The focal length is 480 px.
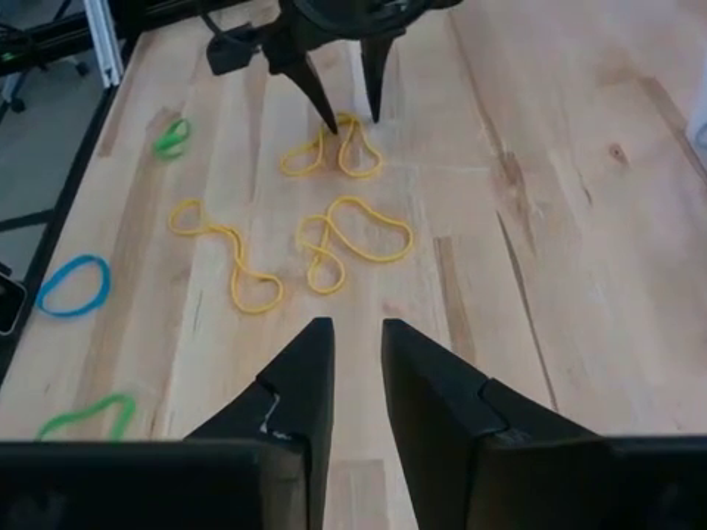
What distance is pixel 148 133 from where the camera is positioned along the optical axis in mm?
466

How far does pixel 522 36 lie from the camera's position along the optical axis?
419 millimetres

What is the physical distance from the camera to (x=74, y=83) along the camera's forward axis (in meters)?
2.376

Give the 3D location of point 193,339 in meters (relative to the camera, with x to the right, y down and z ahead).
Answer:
(-0.107, 0.050, 0.315)

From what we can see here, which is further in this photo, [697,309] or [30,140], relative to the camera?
[30,140]

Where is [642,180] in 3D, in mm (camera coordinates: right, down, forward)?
(180, -53, 310)

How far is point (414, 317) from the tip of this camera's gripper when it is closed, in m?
0.184

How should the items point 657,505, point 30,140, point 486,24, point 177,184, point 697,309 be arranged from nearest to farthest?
point 657,505 < point 697,309 < point 177,184 < point 486,24 < point 30,140

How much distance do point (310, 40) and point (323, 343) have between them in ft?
0.967

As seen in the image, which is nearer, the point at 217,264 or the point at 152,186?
the point at 217,264

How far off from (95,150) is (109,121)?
45 mm

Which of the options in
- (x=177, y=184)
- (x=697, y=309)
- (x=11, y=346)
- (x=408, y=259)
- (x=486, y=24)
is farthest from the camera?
(x=486, y=24)

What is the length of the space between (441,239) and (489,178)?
6.0cm

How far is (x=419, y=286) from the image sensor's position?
302 mm

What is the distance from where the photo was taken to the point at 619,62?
0.375 meters

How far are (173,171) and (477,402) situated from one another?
0.411 meters

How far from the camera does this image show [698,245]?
278mm

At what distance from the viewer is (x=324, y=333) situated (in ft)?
0.318

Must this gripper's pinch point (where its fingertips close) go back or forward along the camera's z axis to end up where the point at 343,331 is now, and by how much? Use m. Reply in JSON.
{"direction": "forward", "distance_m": 0.185}

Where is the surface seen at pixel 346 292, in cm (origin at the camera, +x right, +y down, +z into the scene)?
(-0.5, 1.7, 31.1)

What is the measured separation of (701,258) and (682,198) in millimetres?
43

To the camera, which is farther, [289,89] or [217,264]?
[289,89]

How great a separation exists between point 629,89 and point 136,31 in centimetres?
56.5

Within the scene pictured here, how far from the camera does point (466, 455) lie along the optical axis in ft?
0.205

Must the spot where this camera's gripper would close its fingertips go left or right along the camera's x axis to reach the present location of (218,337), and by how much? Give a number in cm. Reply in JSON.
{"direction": "left", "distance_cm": 9.2}

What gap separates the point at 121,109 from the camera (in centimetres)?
50.4

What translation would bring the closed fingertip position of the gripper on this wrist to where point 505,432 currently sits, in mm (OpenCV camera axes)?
(16, 3, -49)
